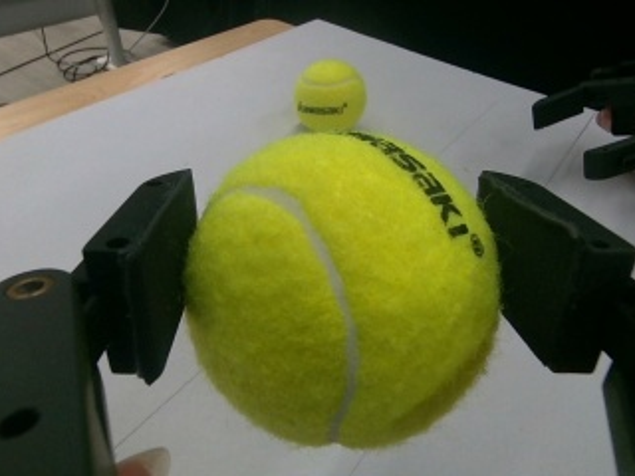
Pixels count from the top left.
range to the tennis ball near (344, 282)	8 cm
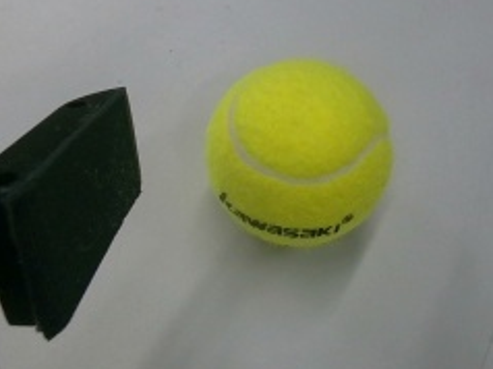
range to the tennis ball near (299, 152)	13 cm
